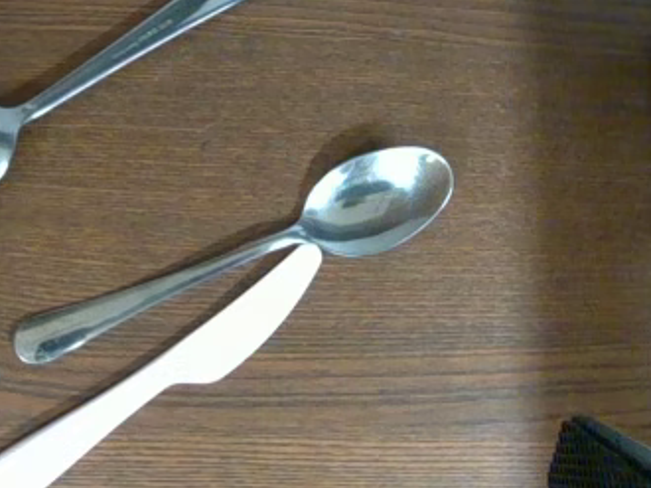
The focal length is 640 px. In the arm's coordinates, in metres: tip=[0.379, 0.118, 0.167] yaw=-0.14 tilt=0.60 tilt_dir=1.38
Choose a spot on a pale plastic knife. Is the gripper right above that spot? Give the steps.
Pale plastic knife: pixel (202, 358)
Where the gripper would land: (238, 367)
Error right in the picture ~ -0.016 m
Error up in the picture ~ 0.004 m
Picture right, in the arm's axes = (cos(yaw), sin(yaw)) = (cos(-0.14), sin(-0.14)) = (0.990, -0.140)
Picture up, in the arm's axes = (-sin(yaw), cos(yaw)) = (0.140, 0.990)
Move = error right * picture right + error up * picture up = -0.016 * (0.990, -0.140) + 0.004 * (0.140, 0.990) = (-0.015, 0.006) m
Target = tip + move = (0.379, 0.118) + (-0.015, 0.006) = (0.364, 0.124) m
Distance to move = sqrt((-0.015)**2 + 0.006**2) = 0.016 m
Lined up (within 0.02 m)? 0.016 < 0.02, so yes
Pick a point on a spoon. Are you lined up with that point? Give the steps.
Spoon: pixel (377, 198)
Where the gripper would land: (238, 367)
Error right in the picture ~ 0.060 m
Error up in the picture ~ 0.072 m
Picture right, in the arm's axes = (cos(yaw), sin(yaw)) = (cos(-0.14), sin(-0.14)) = (0.990, -0.140)
Picture up, in the arm's axes = (-sin(yaw), cos(yaw)) = (0.140, 0.990)
Move = error right * picture right + error up * picture up = 0.060 * (0.990, -0.140) + 0.072 * (0.140, 0.990) = (0.069, 0.063) m
Target = tip + move = (0.379, 0.118) + (0.069, 0.063) = (0.448, 0.181) m
Distance to move = sqrt(0.069**2 + 0.063**2) = 0.093 m
Lined up (within 0.02 m)? 0.093 >= 0.02, so no
